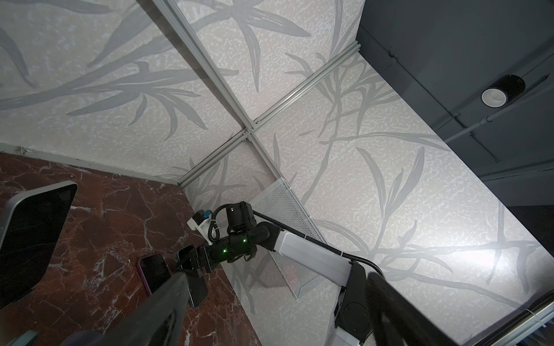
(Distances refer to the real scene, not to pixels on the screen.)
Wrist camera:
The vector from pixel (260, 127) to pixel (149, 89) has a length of 0.457 meters.
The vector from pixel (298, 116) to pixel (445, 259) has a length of 0.723 meters.
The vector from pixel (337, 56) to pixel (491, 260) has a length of 0.883 meters.
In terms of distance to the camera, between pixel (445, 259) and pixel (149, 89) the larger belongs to pixel (445, 259).
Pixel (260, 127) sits 0.860 meters from the camera.
